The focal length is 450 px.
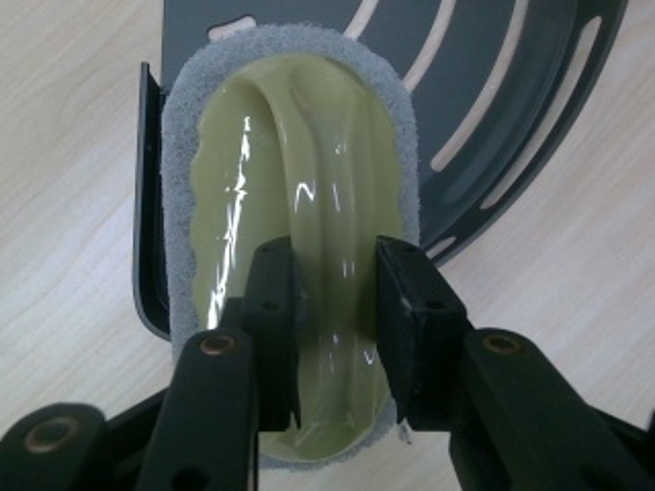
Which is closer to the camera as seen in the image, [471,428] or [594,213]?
[471,428]

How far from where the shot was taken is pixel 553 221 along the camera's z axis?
26.3 cm

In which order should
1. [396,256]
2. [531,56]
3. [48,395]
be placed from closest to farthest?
[396,256] → [48,395] → [531,56]

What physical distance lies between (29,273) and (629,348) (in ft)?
1.113

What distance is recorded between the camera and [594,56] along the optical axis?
22.4 cm

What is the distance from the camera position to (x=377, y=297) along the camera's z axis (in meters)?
0.101

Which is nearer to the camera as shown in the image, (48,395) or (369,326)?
(369,326)

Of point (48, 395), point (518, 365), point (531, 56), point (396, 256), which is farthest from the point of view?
point (531, 56)

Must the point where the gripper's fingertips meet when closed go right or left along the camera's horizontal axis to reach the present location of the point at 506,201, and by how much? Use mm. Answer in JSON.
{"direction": "right", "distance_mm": 83}

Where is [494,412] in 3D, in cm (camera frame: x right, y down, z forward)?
(2.3, 2.3, 6.3)

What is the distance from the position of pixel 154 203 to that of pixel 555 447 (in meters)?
0.197

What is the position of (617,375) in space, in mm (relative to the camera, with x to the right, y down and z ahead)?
(171, 77, 276)

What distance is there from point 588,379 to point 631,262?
2.87 inches

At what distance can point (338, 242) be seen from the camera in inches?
3.88

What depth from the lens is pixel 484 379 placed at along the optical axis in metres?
0.066

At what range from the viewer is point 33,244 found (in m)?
0.214

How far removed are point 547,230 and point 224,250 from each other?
21.7 cm

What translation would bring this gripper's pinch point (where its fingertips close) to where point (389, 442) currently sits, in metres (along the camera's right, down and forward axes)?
(0.034, 0.105, 0.142)

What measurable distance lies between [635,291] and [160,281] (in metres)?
0.269

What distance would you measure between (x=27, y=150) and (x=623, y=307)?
13.40 inches

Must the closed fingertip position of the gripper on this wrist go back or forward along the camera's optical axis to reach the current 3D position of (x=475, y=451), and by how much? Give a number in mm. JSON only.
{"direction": "back", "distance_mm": 41}

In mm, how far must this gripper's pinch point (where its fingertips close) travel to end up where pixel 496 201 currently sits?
143

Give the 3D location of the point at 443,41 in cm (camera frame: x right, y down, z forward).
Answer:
(6.2, -11.0, 24.4)

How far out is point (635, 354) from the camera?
277mm

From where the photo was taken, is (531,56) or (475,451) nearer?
(475,451)

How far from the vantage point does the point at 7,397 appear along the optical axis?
21.5cm

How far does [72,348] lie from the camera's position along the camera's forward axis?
0.220 metres
